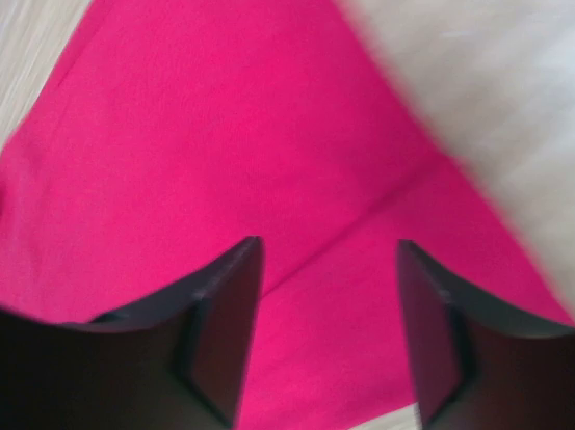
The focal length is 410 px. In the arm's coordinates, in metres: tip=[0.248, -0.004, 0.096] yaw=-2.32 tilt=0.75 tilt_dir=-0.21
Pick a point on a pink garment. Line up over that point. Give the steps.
Pink garment: at (213, 109)
Where the gripper would land: (395, 196)
Offset right in the image ≈ -0.117 m
Offset up in the image ≈ 0.044 m
Image right, in the arm's axes = (cos(yaw), sin(yaw)) = (cos(-2.32), sin(-2.32)) = (-0.681, -0.732)
Image up, in the arm's axes = (-sin(yaw), cos(yaw)) = (0.732, -0.681)
Move = offset right × image right + offset up × image up = -0.117 × (-0.681, -0.732) + 0.044 × (0.732, -0.681) = (0.112, 0.056) m
Target = tip + move = (0.248, -0.004) + (0.112, 0.056) = (0.360, 0.052) m
Length of the move = √(0.112² + 0.056²) = 0.125 m
Lined up before moving (within 0.02 m)? 0.125 ≥ 0.02, so no
